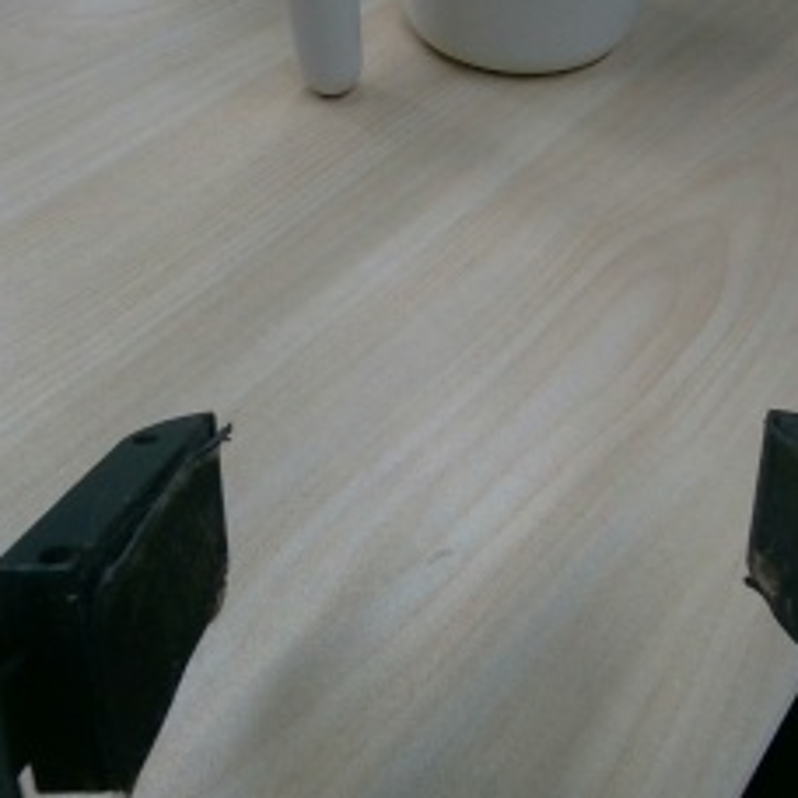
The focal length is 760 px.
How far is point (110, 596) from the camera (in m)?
0.066
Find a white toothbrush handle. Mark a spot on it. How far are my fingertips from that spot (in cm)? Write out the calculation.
Where the fingertips would meet: at (495, 453), depth ~ 11.4 cm
White toothbrush handle: at (330, 43), depth ~ 19.4 cm
Forward = object depth - fingertip depth = 19.4 - 11.4 = 8.0 cm
Right of the fingertips ~ -3.5 cm
Down from the fingertips ~ -10.0 cm
Straight-line distance = sqrt(forward**2 + right**2 + down**2) = sqrt(8.0**2 + (-3.5)**2 + (-10.0)**2) = 13.3 cm
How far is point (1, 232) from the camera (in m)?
0.178
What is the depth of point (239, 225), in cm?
18.1
